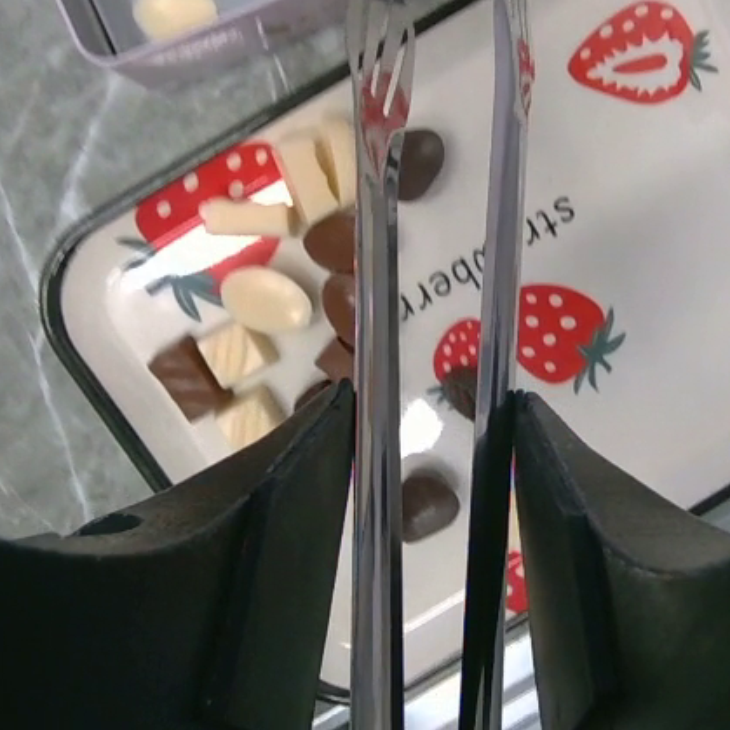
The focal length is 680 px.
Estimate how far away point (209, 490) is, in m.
0.09
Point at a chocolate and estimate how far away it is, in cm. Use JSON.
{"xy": [182, 370], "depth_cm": 29.9}
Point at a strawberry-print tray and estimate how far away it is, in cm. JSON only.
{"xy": [716, 304], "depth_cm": 33.4}
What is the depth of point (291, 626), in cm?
9.6
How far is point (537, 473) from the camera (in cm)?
10.4
